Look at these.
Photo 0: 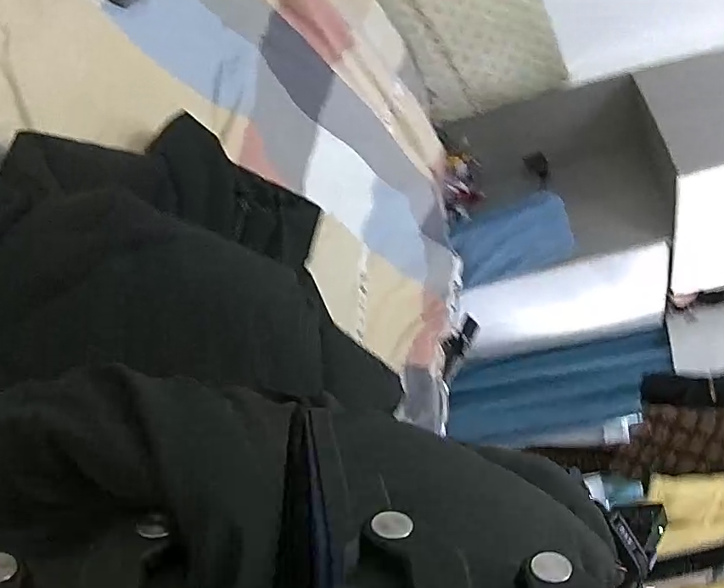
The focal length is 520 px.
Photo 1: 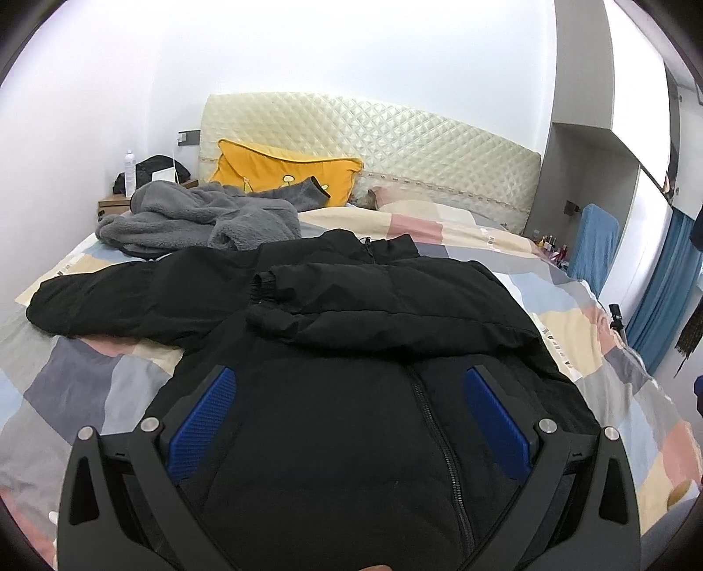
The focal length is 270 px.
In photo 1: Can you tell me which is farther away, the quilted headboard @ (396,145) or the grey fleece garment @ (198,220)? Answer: the quilted headboard
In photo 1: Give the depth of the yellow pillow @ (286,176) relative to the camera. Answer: approximately 3.3 ft
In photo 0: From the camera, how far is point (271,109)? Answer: approximately 2.4 ft
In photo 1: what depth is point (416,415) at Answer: approximately 0.7 ft
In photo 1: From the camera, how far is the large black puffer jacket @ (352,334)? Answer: approximately 1.0 ft
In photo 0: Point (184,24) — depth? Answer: approximately 1.9 ft
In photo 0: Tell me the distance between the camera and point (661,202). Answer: approximately 5.3 ft
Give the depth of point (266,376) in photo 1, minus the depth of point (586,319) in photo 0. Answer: -6.0 ft
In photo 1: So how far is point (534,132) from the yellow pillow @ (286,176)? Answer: approximately 4.4 ft
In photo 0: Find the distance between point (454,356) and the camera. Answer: approximately 5.4 ft
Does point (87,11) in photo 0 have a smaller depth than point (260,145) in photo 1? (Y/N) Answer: Y
